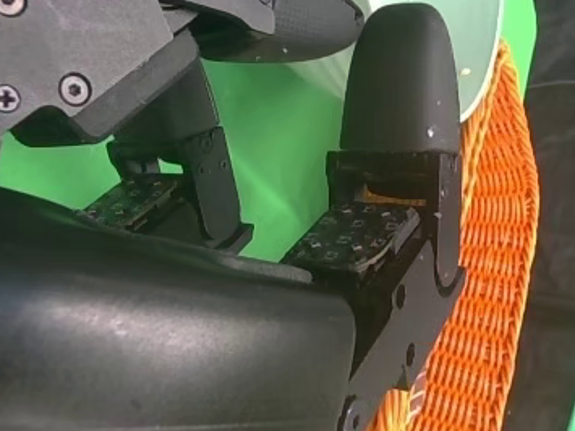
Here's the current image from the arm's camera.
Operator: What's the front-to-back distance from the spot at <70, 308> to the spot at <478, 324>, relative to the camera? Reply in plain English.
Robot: The distance from the camera to the spot at <478, 324> minus the distance to the spot at <70, 308> comes out to 38.0cm.
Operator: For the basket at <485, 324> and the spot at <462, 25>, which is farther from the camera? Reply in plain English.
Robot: Comparing how far the basket at <485, 324> and the spot at <462, 25> are from the camera, the farther is the basket at <485, 324>.
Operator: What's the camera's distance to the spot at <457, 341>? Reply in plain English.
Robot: The scene depth at the spot at <457, 341> is 45.0cm.
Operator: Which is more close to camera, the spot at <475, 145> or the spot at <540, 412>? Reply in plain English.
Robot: For the spot at <475, 145> versus the spot at <540, 412>, closer to the camera is the spot at <475, 145>.
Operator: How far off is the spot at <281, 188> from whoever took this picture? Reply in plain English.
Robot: The depth of the spot at <281, 188> is 33.0cm.
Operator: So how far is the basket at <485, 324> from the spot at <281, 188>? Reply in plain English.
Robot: A string stretched from the basket at <485, 324> to the spot at <281, 188> would measure 21.2cm.
